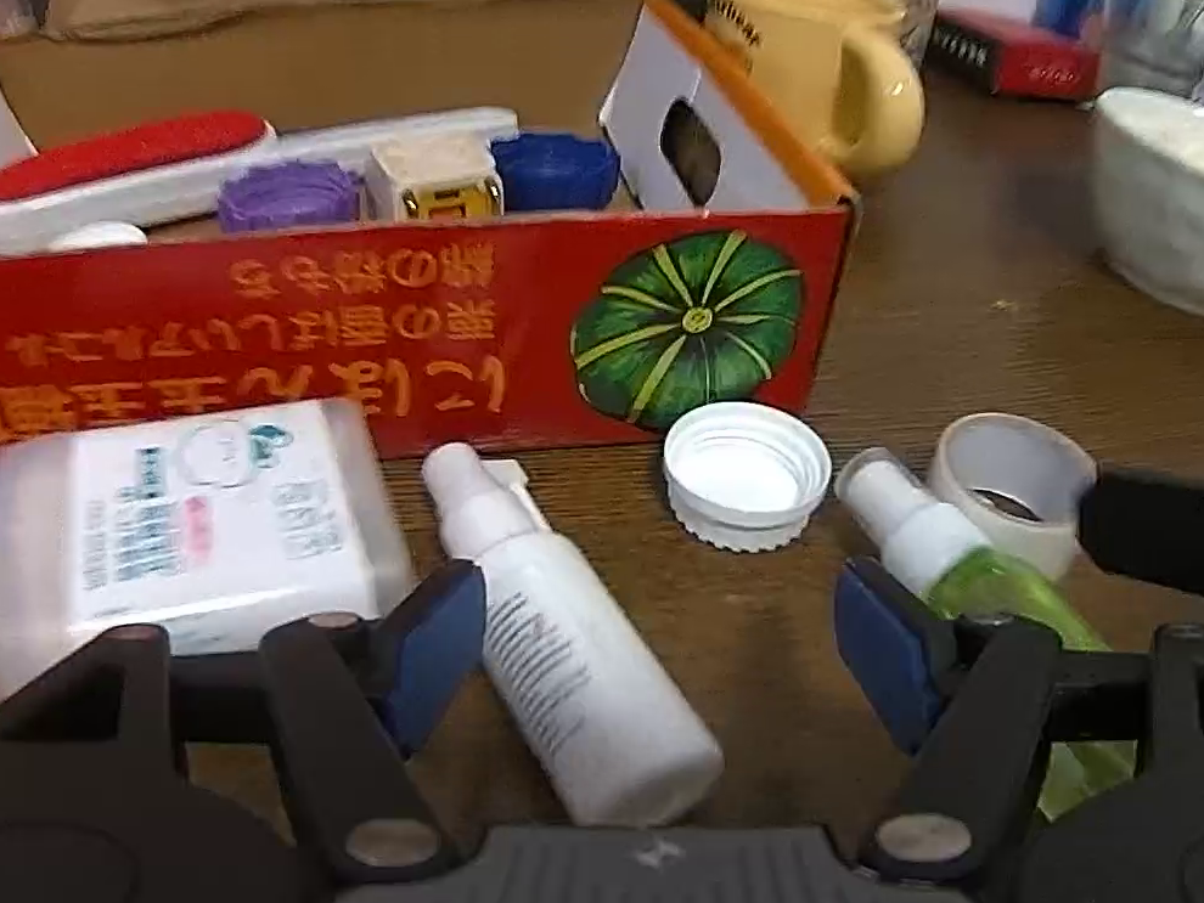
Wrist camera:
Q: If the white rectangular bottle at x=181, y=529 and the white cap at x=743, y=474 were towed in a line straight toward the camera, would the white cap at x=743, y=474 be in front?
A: no
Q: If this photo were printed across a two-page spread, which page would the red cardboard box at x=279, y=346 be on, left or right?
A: left
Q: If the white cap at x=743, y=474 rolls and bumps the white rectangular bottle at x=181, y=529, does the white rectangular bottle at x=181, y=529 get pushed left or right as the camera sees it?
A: left
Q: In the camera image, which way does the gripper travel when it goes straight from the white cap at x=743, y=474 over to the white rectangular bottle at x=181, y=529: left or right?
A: left
